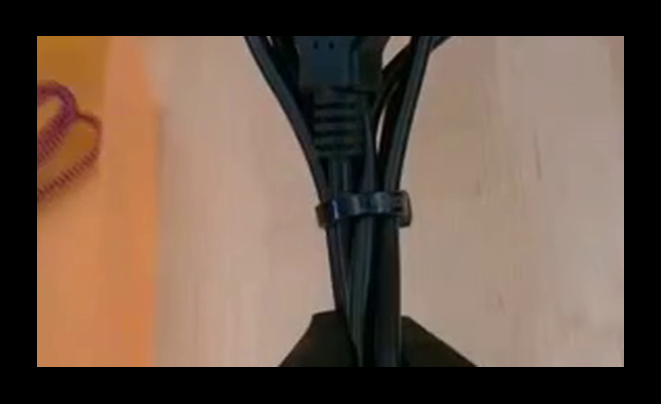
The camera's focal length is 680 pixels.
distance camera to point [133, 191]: 24 cm
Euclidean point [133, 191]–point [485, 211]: 13 cm
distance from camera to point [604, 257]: 24 cm
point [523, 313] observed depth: 23 cm
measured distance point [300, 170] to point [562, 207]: 10 cm
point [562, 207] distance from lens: 25 cm
